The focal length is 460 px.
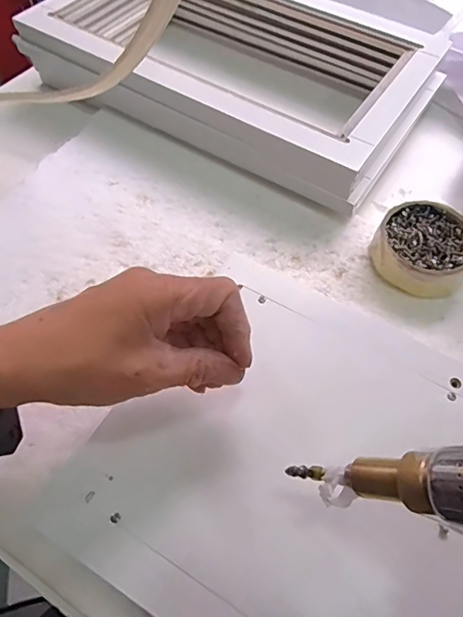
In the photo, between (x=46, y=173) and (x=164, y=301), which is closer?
(x=164, y=301)

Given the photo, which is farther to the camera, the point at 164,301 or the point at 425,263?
the point at 425,263

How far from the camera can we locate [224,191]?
0.479 meters

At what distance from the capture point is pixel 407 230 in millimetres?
413

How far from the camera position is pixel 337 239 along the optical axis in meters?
0.445

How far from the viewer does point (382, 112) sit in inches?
17.23

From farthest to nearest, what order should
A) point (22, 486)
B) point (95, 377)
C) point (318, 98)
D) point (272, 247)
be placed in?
point (318, 98), point (272, 247), point (22, 486), point (95, 377)

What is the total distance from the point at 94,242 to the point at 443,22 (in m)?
0.521

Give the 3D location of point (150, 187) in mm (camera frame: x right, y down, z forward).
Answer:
(-83, -125, 473)

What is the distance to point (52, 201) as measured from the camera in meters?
0.456

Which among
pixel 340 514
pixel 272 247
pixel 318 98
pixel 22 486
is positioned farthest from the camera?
pixel 318 98

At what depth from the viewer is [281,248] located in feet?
1.439

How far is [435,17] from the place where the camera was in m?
0.573

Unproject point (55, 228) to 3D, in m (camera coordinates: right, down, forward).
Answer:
(-0.167, -0.077, 0.443)

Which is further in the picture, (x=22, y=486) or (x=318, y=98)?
(x=318, y=98)

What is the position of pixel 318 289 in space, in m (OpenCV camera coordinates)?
(0.078, -0.017, 0.412)

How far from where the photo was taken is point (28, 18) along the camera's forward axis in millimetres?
518

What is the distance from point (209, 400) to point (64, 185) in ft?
0.909

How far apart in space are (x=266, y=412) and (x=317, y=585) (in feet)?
0.359

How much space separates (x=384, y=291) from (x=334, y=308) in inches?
2.17

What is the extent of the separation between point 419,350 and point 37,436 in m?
0.305

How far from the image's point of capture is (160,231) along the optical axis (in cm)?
44.8

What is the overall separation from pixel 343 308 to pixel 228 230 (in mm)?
134
